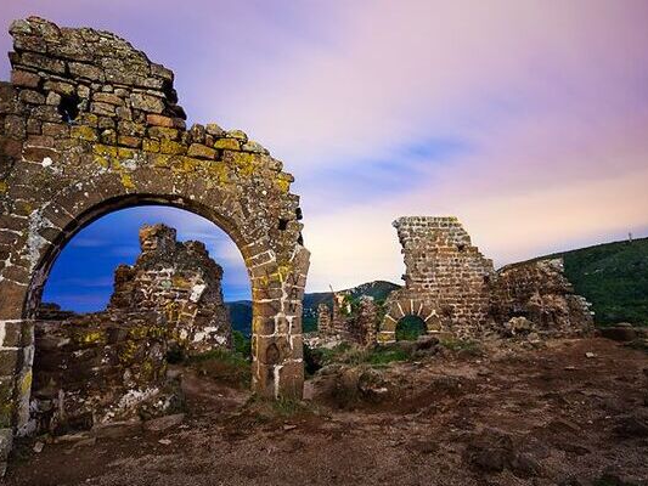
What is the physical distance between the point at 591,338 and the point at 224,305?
11.7 meters

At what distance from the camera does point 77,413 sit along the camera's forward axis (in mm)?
4526

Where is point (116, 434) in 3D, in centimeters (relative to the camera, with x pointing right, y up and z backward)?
(-255, -234, -430)

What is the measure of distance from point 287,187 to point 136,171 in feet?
7.49

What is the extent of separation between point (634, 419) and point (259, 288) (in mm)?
4938

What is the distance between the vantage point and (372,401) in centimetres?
595

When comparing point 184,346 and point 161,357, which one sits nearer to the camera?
point 161,357

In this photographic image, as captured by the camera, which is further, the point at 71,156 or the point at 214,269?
the point at 214,269

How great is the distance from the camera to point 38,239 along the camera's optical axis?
4164 millimetres

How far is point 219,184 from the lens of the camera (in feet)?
17.6

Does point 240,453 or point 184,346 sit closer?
point 240,453

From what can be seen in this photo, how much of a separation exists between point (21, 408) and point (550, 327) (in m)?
15.1

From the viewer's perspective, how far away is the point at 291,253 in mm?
5788

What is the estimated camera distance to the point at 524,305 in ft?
46.9

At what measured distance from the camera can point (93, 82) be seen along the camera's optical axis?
15.8 feet

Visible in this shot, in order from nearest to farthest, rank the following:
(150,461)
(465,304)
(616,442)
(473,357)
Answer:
(150,461), (616,442), (473,357), (465,304)

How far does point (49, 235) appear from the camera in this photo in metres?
4.22

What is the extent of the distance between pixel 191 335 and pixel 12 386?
7245mm

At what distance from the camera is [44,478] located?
10.5ft

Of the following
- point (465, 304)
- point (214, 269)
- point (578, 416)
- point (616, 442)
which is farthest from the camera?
point (465, 304)

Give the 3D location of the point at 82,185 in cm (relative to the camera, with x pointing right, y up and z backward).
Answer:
(-310, 74, -446)

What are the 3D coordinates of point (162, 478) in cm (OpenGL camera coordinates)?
(-146, -212, -320)

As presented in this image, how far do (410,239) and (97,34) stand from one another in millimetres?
12161
